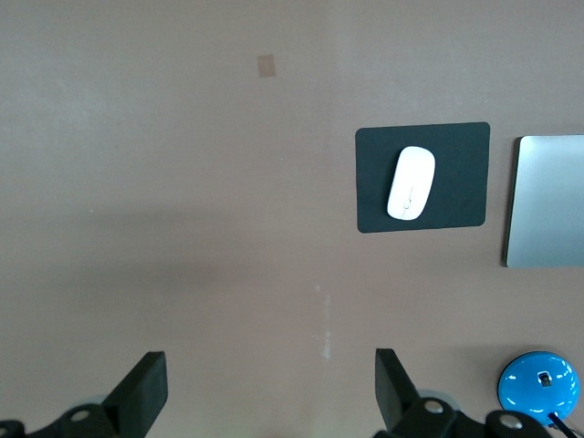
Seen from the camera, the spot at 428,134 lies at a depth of 534mm.
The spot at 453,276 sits 584mm from the camera.
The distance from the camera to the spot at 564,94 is 527mm.
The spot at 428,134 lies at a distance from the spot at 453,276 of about 237mm.
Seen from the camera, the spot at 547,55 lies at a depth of 515mm.
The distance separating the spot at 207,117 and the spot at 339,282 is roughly 329mm.
